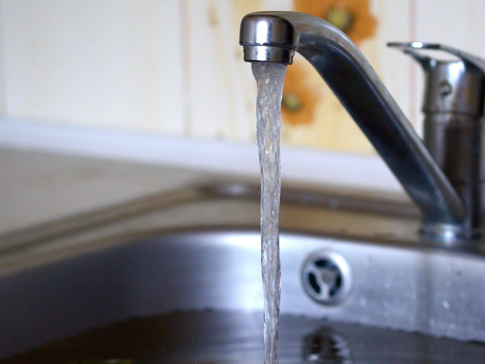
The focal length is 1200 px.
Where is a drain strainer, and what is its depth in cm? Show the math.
Position in the image: (327, 277)
Endpoints: (317, 252), (337, 304)
Apparent size = sqrt((337 - 317)**2 + (304 - 252)**2) = 56 px
Real size ~ 3.7 cm
Distance from the camera = focal length * real size / apparent size = 1200 * 3.7 / 56 = 79.3 cm
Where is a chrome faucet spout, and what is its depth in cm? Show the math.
Position in the image: (363, 109)
Endpoints: (273, 11), (479, 236)
Apparent size = sqrt((479 - 273)**2 + (236 - 11)**2) = 305 px
Real size ~ 17.2 cm
Distance from the camera = focal length * real size / apparent size = 1200 * 17.2 / 305 = 67.7 cm
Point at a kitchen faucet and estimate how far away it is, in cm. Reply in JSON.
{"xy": [386, 126], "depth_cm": 69.3}
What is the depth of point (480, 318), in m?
0.75
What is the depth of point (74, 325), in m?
0.77
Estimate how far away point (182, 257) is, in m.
0.83
